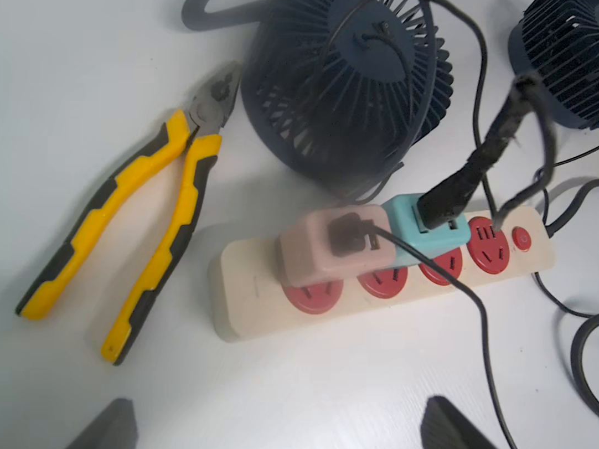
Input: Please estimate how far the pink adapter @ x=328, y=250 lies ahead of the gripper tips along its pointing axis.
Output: 0.062 m
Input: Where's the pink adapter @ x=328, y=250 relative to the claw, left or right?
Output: right
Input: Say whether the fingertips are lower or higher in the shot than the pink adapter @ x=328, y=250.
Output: lower
